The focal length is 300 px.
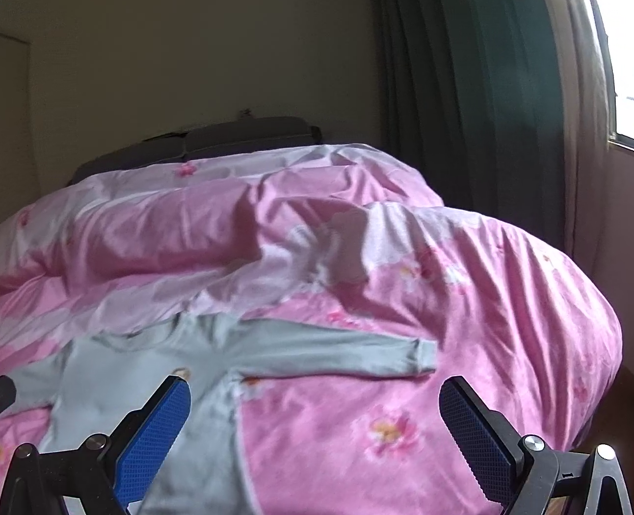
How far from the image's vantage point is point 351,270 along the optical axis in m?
0.510

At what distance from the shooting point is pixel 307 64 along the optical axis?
6.800 feet

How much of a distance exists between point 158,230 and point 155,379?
1.106ft

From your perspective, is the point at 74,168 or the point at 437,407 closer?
the point at 437,407

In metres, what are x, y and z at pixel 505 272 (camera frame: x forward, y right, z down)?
(0.483, 0.349, 0.020)

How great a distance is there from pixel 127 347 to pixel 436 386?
48.2 centimetres

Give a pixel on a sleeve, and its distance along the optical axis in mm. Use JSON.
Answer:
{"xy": [359, 352], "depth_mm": 408}

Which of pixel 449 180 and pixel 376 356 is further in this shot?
pixel 449 180

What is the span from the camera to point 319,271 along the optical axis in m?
0.530

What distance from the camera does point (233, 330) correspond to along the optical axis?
0.455 meters

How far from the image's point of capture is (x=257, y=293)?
1.734 ft

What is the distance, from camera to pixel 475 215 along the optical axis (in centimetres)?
57.4

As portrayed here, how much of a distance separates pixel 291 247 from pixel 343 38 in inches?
93.14

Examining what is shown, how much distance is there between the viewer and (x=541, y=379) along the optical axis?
33.2 centimetres

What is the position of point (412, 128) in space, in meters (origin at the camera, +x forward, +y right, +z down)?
(1.948, 0.672, -0.932)

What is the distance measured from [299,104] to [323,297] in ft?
6.965

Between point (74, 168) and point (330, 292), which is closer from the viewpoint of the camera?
point (330, 292)

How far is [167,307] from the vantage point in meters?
0.520
